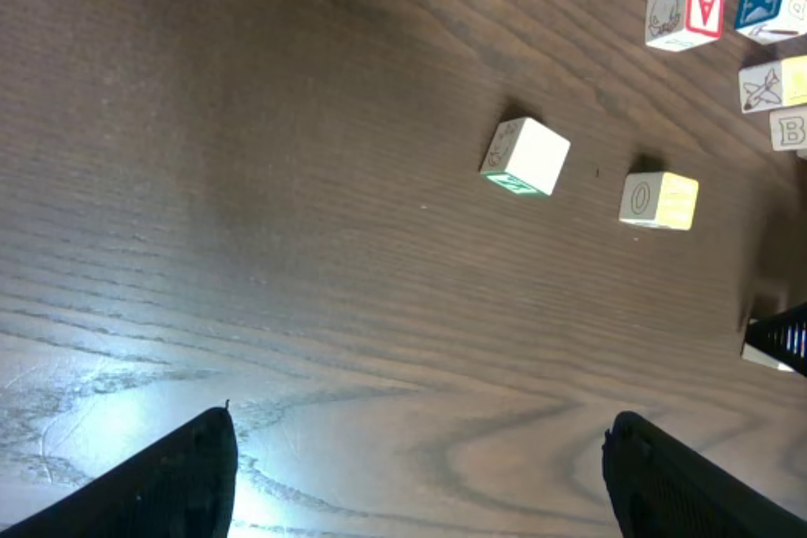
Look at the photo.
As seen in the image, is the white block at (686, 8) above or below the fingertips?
above
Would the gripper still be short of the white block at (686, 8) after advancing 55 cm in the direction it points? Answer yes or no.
no
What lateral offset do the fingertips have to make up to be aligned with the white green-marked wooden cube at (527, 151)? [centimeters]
right: 5.3
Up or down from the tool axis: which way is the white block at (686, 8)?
up
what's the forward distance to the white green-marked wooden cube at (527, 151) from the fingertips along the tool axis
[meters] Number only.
0.179
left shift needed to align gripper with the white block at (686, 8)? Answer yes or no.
no
